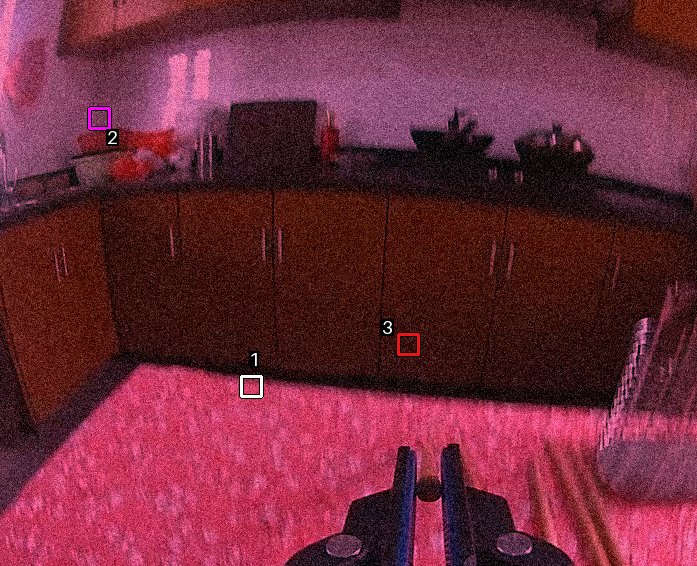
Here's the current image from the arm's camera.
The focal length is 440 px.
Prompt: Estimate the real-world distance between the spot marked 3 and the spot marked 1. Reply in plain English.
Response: About 110 cm apart.

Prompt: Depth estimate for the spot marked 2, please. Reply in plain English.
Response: The spot marked 2 sits about 204 cm away.

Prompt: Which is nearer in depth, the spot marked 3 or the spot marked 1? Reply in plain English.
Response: Pretty sure it's the spot marked 1.

